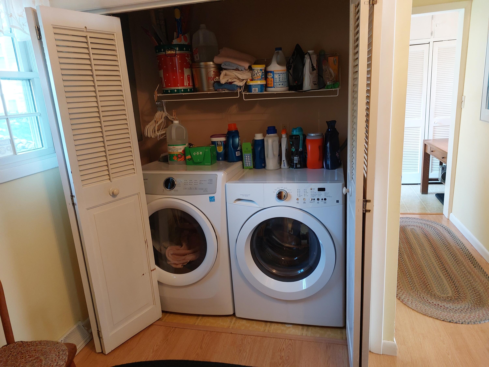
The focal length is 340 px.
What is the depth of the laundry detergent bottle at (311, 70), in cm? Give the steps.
Opposite edges: (310, 50), (310, 89)
True size ≈ 25.7 cm
Size in pixels = 89 − 50 = 39 px
Depth = focal length × true size / size in pixels = 340 × 25.7 / 39 = 224.1 cm
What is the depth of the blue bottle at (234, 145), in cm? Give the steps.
Opposite edges: (232, 123), (235, 162)
True size ≈ 27.4 cm
Size in pixels = √((235 − 232)² + (162 − 123)²) = 39 px
Depth = focal length × true size / size in pixels = 340 × 27.4 / 39 = 238.9 cm
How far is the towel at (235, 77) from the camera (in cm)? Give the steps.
Opposite edges: (219, 77), (251, 78)
True size ≈ 22.6 cm
Size in pixels = √((251 − 219)² + (78 − 77)²) = 32 px
Depth = focal length × true size / size in pixels = 340 × 22.6 / 32 = 240.1 cm
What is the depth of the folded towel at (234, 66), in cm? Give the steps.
Opposite edges: (221, 64), (244, 67)
True size ≈ 16.3 cm
Size in pixels = √((244 − 221)² + (67 − 64)²) = 23 px
Depth = focal length × true size / size in pixels = 340 × 16.3 / 23 = 241.0 cm
